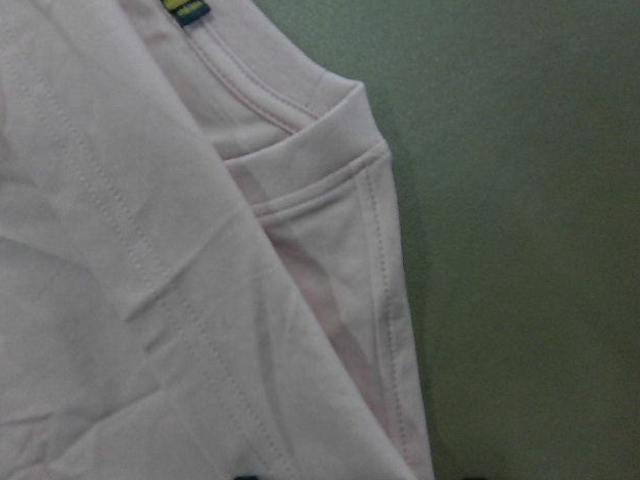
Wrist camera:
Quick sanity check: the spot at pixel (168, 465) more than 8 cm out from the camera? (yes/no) Yes
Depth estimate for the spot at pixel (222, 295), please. Approx. 14.8 cm
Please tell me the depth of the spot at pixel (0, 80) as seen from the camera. Approx. 15.4 cm
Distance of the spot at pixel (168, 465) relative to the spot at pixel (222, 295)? Approx. 5.5 cm
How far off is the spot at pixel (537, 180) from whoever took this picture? Approx. 14.9 cm
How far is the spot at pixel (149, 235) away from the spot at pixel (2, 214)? Approx. 5.1 cm
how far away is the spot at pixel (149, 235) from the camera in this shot Approx. 14.8 cm
